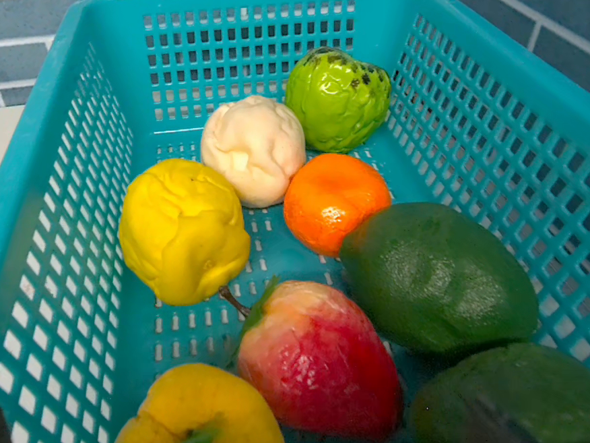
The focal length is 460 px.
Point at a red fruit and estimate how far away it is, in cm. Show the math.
Position in the image: (314, 359)
Edge pixels: (241, 343), (397, 374)
Size in the image = √((397 - 241)² + (374 - 343)²) = 159 px
Physical size ≈ 6.8 cm
Depth = focal length × physical size / size in the image = 460 × 6.8 / 159 = 19.7 cm
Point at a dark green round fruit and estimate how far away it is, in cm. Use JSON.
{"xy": [440, 286], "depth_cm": 19.8}
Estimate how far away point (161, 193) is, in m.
0.23
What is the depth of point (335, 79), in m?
0.31
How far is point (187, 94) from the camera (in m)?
0.37
